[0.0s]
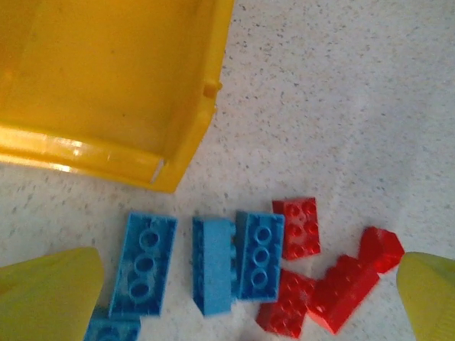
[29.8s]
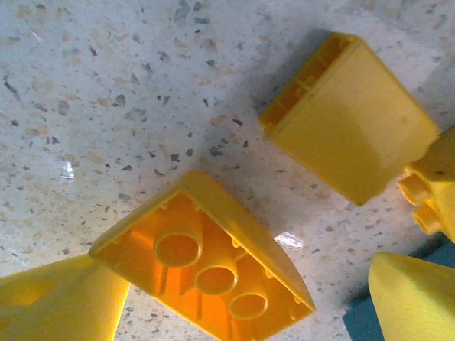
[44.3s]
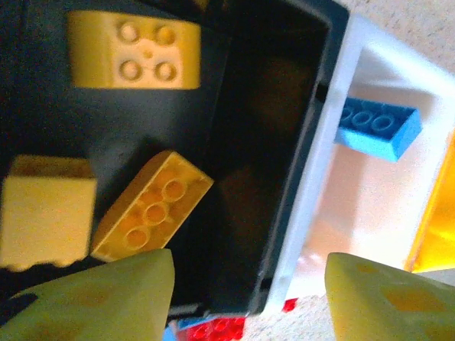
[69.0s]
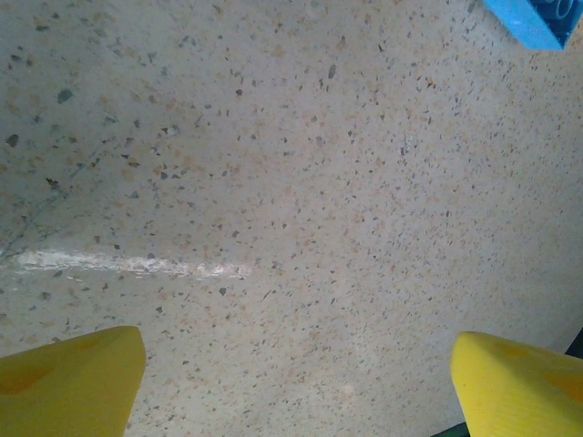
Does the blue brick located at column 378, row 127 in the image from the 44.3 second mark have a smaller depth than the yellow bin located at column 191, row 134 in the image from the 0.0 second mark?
No

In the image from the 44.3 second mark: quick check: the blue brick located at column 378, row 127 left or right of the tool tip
right

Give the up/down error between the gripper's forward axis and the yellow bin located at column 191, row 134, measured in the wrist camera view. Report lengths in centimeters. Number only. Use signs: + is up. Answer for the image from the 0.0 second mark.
+1.0

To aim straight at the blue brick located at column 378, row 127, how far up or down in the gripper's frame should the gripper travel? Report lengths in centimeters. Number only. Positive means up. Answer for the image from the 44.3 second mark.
+0.1

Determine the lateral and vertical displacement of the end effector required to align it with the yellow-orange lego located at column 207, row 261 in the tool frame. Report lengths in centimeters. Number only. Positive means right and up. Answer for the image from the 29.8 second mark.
[-1.0, +1.5]

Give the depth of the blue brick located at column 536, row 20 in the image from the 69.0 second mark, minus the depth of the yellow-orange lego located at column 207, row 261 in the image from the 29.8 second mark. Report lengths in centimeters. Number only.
9.0

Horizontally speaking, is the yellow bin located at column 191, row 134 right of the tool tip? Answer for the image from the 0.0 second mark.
No

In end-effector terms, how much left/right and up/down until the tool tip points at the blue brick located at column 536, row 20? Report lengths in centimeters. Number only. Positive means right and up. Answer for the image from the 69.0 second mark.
[+11.1, +8.1]

